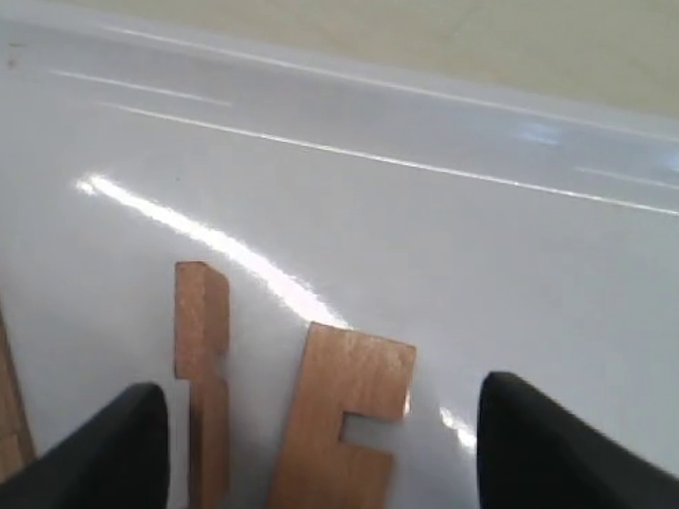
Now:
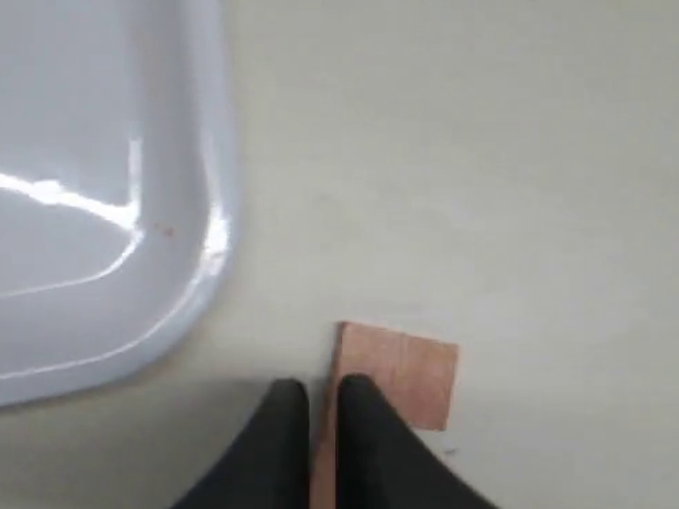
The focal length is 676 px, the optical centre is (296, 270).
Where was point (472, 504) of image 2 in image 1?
on the gripper
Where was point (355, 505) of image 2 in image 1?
on the gripper
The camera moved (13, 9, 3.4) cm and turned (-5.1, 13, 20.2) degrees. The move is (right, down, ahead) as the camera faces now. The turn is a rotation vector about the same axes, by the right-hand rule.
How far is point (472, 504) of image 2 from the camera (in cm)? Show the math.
In image 1: it moves with the camera, so can't triangulate
Depth by eye ≈ 7.5 cm
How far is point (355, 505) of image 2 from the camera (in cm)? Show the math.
In image 1: it moves with the camera, so can't triangulate
Depth by eye ≈ 9.1 cm
